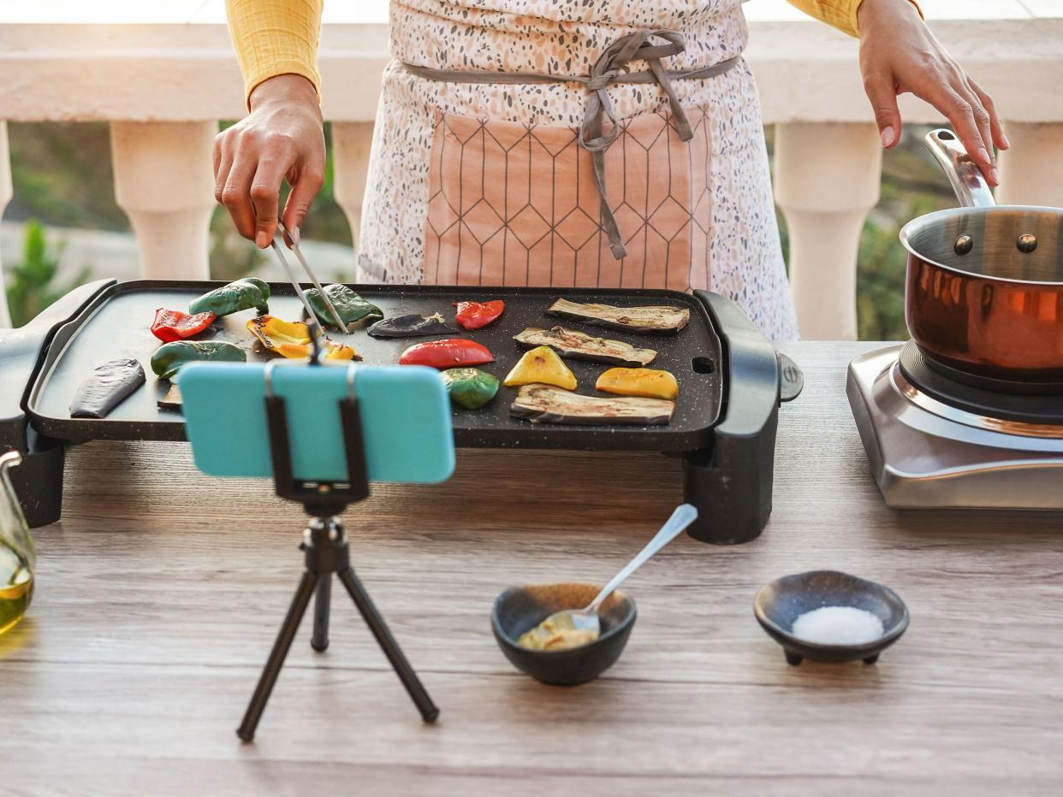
Out of the charred vegetable at (588, 408) and the teal phone holder at (325, 551), the one that is bigger in person is the teal phone holder.
The physical length of the small dark bowl at (822, 594) comes to roughly 4 in.
The teal phone holder at (325, 551) and the small dark bowl at (822, 594) are 13 in apart.
Depth comparison of the charred vegetable at (588, 408) and the apron waist tie at (601, 97): the farther is the apron waist tie.
The teal phone holder at (325, 551) lies at roughly 42 in from the camera.
